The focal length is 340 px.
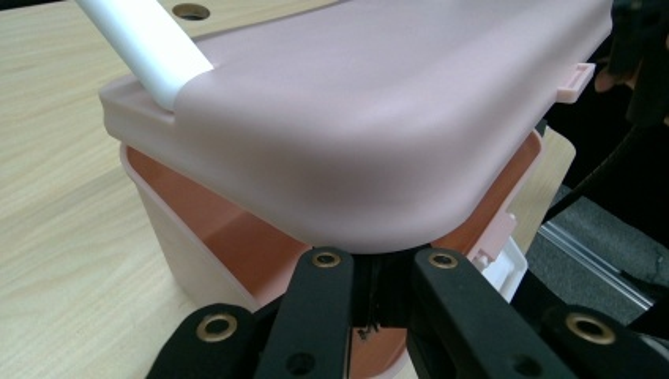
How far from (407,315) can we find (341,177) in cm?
3.6

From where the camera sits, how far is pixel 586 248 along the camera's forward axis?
1183 mm

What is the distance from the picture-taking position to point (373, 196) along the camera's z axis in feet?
0.256

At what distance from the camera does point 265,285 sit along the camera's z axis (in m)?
0.256

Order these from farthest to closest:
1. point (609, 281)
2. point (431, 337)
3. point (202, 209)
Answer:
1. point (609, 281)
2. point (202, 209)
3. point (431, 337)

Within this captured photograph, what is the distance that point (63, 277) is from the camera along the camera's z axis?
231mm

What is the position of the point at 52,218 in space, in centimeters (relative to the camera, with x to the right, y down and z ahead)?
(-21.0, 2.2, 25.4)

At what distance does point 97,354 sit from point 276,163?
0.692 feet

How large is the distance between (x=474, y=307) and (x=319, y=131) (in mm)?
46

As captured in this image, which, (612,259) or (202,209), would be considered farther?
(612,259)

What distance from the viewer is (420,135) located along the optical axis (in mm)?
76

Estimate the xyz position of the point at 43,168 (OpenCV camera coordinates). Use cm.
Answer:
(-23.8, -1.7, 27.8)

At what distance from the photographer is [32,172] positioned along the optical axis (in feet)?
0.898

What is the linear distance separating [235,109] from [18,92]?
0.366m

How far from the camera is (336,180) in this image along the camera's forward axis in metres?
0.077

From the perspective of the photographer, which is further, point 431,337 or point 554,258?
point 554,258

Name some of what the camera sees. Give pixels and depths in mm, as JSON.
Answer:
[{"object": "box", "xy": [237, 237], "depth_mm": 274}, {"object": "lid", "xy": [355, 119], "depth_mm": 76}]

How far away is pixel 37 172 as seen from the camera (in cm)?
27.5
